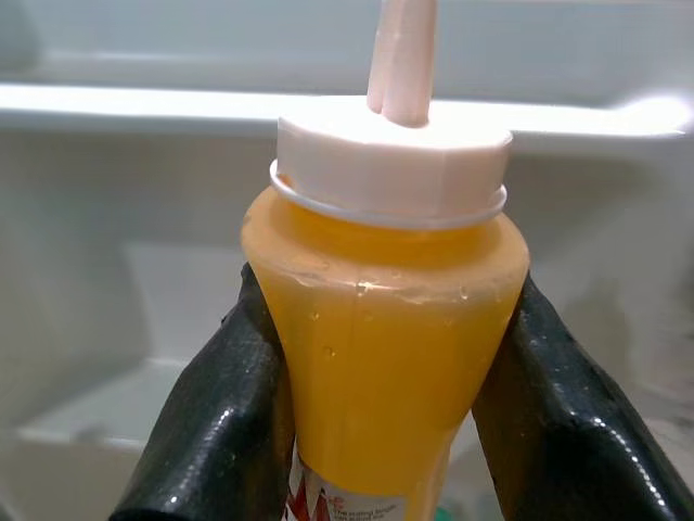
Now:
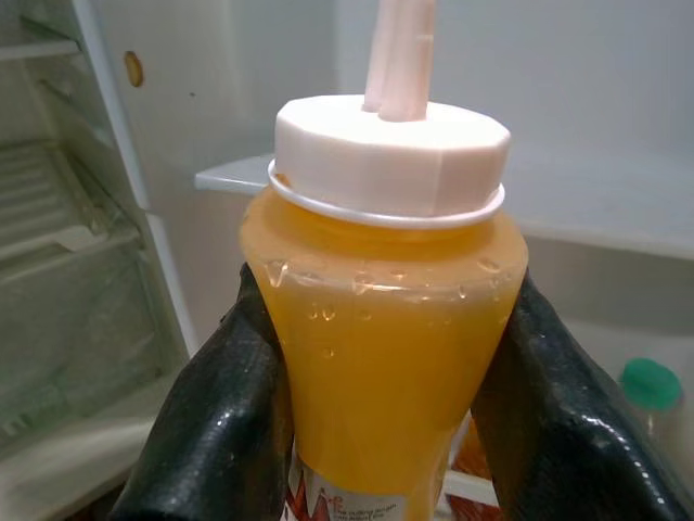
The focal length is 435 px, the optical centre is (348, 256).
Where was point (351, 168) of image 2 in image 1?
moved
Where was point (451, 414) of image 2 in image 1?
on the gripper
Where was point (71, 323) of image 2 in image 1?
out of view
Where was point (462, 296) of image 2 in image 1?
moved
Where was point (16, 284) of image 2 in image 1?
out of view
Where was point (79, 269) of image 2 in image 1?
out of view
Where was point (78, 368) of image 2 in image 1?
out of view
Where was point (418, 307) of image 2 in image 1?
moved
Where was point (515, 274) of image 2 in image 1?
on the gripper
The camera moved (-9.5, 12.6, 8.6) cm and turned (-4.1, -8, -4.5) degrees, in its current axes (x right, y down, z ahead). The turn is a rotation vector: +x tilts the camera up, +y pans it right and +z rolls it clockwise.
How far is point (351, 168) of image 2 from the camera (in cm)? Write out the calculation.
In image 1: it moved, so can't triangulate
Depth ~ 5.6 cm
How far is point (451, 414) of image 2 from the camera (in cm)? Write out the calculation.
In image 1: it moves with the camera, so can't triangulate
Depth ~ 7.0 cm
